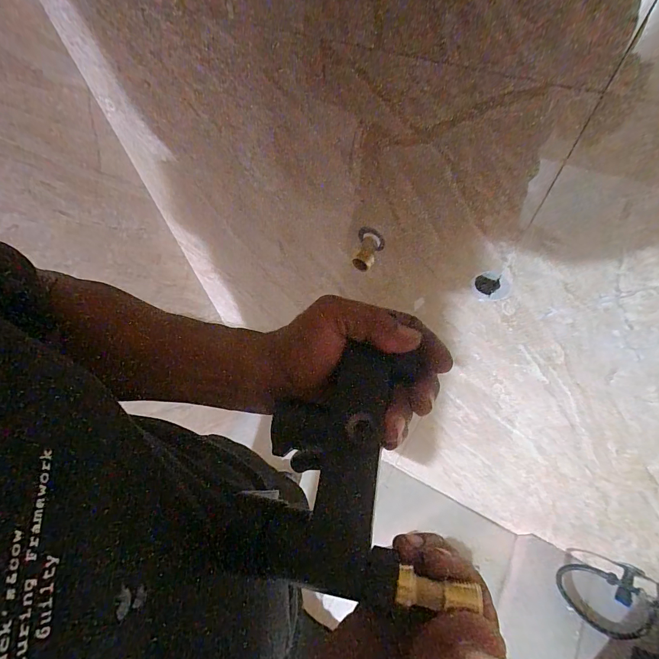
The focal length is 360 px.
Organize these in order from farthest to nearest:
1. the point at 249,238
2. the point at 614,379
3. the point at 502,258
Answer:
the point at 249,238 → the point at 614,379 → the point at 502,258

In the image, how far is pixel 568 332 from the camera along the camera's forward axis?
1.279ft

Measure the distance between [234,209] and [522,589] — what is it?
4.167ft

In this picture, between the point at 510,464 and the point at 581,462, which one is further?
the point at 510,464

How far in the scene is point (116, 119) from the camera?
1.606 ft

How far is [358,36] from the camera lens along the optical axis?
0.238m

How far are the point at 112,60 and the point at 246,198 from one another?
0.657 feet

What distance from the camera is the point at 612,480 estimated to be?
22.93 inches

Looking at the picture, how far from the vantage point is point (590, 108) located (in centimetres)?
23.9

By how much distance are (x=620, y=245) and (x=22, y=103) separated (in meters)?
0.633

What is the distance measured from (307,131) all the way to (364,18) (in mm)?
148

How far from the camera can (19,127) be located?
16.69 inches

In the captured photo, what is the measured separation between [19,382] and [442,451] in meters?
0.845

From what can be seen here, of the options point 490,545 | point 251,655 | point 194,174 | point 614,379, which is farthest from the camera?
point 490,545

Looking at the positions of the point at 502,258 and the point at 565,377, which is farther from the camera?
the point at 565,377

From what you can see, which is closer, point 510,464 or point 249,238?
point 249,238

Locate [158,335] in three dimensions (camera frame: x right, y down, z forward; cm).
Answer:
(-13.6, 0.5, 28.7)

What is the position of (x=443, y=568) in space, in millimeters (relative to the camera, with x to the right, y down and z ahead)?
(62, 129, 195)

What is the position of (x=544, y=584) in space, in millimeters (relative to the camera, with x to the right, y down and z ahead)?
(611, 725, 1024)

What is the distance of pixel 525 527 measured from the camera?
103.3 centimetres

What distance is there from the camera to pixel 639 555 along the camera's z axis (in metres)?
0.772

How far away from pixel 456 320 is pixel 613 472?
0.374 m

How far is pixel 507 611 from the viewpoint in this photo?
102.5cm
